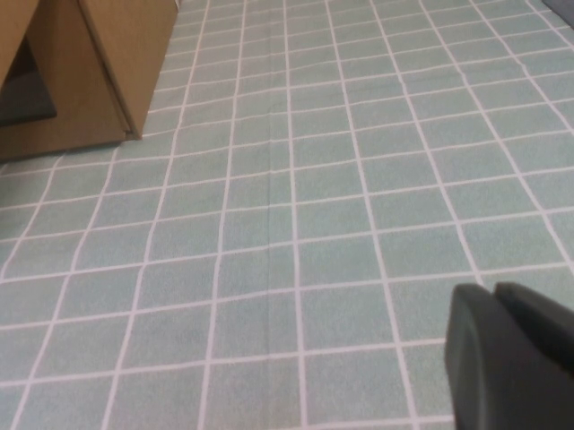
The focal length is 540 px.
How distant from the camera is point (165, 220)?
0.375m

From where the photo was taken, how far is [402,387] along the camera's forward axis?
0.829 feet

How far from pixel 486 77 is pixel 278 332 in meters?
0.301

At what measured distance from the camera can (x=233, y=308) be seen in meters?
0.305

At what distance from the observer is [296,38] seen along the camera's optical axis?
57.7 centimetres

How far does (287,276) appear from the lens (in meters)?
0.317

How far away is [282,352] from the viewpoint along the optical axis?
277mm

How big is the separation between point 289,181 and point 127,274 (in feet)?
0.422

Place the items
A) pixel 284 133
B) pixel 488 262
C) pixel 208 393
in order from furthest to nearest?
1. pixel 284 133
2. pixel 488 262
3. pixel 208 393

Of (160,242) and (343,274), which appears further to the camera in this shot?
(160,242)

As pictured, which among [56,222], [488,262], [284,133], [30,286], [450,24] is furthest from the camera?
[450,24]

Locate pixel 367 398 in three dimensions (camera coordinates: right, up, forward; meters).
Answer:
(0.041, -0.079, 0.251)

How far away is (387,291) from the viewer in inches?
11.68

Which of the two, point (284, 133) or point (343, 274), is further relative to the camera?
point (284, 133)

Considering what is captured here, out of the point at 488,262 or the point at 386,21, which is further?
the point at 386,21

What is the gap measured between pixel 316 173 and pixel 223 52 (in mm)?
256

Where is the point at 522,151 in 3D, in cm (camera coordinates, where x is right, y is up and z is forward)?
(16.6, 5.1, 37.1)

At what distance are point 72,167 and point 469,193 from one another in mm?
310

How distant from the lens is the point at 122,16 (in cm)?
47.8

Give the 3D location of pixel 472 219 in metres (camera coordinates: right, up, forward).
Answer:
(0.117, 0.005, 0.330)

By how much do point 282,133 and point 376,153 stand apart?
84 millimetres

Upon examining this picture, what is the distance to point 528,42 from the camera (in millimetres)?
490

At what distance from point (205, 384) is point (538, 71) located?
0.371 m
